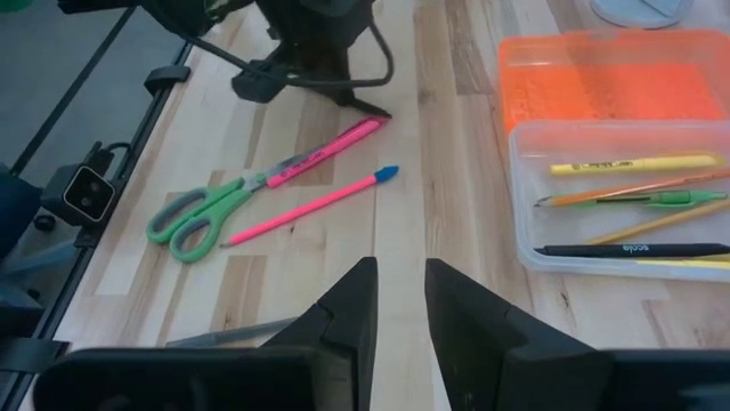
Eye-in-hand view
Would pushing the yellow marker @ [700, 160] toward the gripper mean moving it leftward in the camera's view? yes
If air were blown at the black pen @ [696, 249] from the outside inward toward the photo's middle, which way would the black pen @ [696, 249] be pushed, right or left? left
